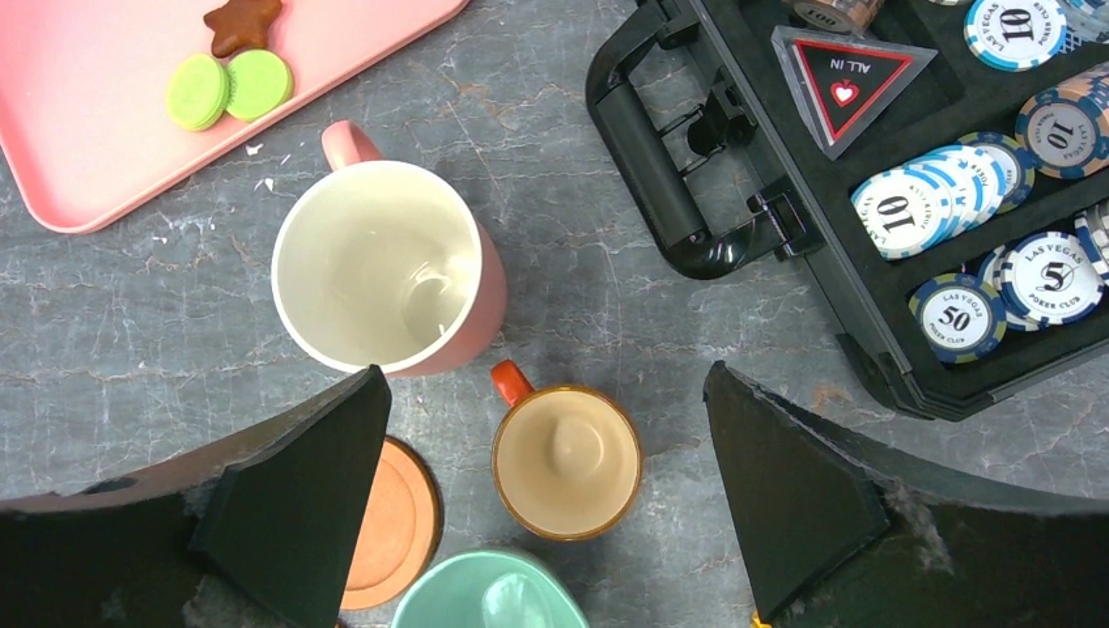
<question>Jaw opening for the green round pastry at x=259, y=72? No need to be exact. Reply in plain English.</question>
<answer>The width of the green round pastry at x=259, y=72 is 4 centimeters.</answer>
<question>Ranking the green round pastry at x=259, y=72 and the teal cup at x=491, y=588 by distance from the camera, which comes out farther? Reply in plain English.</question>
<answer>In this photo, of the green round pastry at x=259, y=72 and the teal cup at x=491, y=588, the more distant one is the green round pastry.</answer>
<question>Looking at this photo, is the pink tray or the pink cup at x=386, y=275 farther from where the picture was taken? Reply in plain English.</question>
<answer>Measured from the camera, the farther of the pink tray and the pink cup at x=386, y=275 is the pink tray.</answer>
<question>Any idea how far the pink cup at x=386, y=275 is from the brown cup at x=568, y=454? No need to be exact. Reply in plain English.</question>
<answer>Measured point to point, the pink cup at x=386, y=275 and the brown cup at x=568, y=454 are 13 centimeters apart.</answer>
